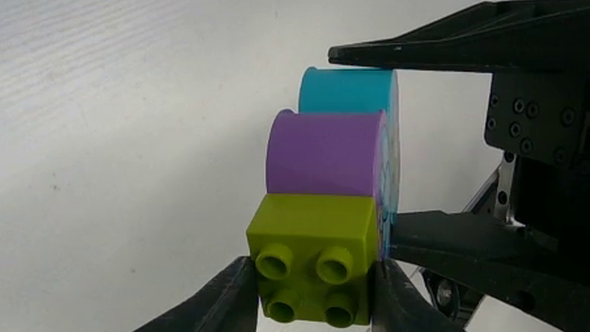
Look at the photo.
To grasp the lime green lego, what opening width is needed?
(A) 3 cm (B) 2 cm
A

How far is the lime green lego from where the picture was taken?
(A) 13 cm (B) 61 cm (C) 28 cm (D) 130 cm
A

